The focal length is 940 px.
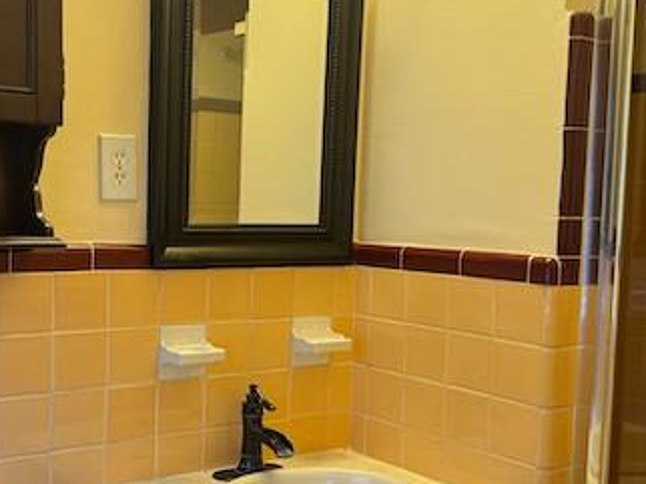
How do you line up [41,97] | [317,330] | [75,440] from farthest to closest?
[317,330] → [75,440] → [41,97]

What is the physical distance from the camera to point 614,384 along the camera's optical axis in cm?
191

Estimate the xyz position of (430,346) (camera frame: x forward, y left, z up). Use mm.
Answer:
(2003, -221, -219)

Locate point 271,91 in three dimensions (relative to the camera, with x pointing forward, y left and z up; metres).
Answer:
(2.00, 0.11, 0.32)

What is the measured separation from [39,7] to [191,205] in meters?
0.53

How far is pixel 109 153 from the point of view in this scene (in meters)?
1.78

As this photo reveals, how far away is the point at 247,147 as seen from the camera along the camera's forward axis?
6.47 ft

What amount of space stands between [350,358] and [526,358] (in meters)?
0.48

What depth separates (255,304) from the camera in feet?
6.58

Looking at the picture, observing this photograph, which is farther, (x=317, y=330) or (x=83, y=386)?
(x=317, y=330)

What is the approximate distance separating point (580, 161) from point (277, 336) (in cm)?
71

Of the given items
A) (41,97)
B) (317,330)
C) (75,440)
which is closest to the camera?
(41,97)

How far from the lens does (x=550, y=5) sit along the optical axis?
179 cm

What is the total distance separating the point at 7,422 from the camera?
1685mm

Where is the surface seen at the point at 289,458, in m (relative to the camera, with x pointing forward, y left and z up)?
(2.02, 0.07, -0.47)

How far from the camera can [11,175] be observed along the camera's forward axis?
1.63 meters

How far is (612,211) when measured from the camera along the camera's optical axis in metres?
1.79

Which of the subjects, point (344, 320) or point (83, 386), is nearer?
point (83, 386)

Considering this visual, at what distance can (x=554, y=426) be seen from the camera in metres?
1.80

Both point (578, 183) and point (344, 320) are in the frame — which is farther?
point (344, 320)

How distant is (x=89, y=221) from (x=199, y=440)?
0.52 metres

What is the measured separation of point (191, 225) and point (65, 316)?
317 millimetres

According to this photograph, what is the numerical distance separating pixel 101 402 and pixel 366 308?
65 centimetres
